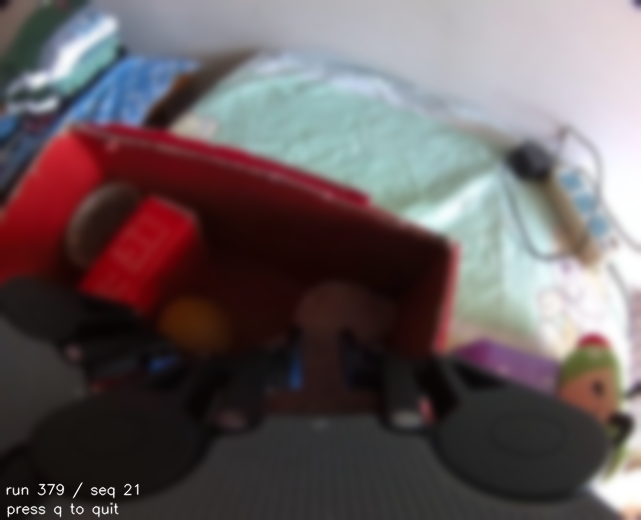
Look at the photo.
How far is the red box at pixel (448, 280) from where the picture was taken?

13.3 cm

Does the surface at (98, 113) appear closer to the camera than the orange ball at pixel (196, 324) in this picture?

nope

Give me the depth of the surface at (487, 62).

31.8 cm

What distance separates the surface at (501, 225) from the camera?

31.9 cm

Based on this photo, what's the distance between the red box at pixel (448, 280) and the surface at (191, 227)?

16.3 cm

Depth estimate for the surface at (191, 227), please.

19.1 cm

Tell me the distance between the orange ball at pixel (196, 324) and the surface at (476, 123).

45.6 cm

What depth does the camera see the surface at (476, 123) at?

38.2 cm

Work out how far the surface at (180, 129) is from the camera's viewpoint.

32.8 cm

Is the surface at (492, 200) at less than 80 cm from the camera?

yep

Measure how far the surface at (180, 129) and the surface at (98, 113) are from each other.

20.2 cm

